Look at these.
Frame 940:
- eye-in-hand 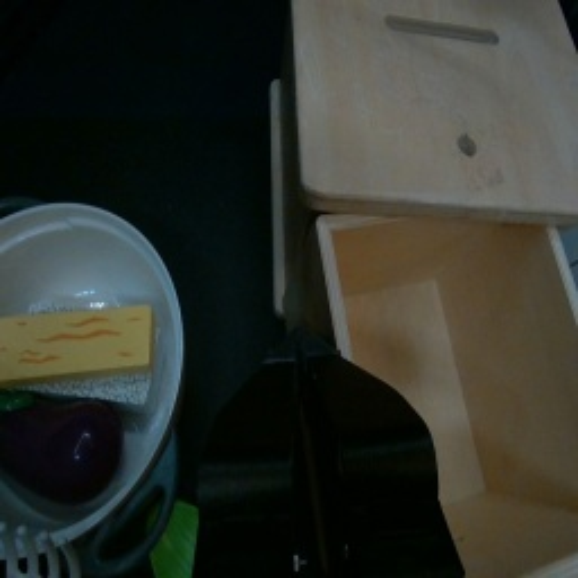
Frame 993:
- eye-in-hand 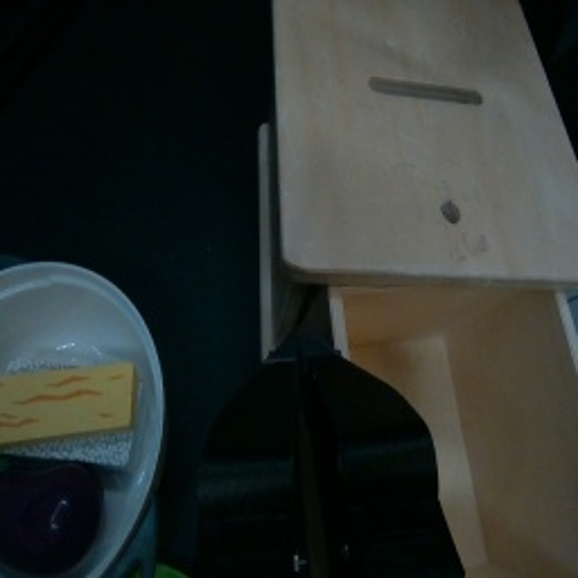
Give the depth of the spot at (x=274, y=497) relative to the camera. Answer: Approx. 0.070 m.
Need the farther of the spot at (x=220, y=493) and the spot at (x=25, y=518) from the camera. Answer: The spot at (x=25, y=518).
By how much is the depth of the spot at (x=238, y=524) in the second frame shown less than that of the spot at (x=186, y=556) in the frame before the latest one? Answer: 0.099 m.
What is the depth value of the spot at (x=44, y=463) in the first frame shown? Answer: Approx. 0.156 m.
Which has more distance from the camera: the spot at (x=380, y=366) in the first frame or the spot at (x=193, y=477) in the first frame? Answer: The spot at (x=380, y=366) in the first frame.
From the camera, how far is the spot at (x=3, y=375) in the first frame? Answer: Approx. 0.164 m.
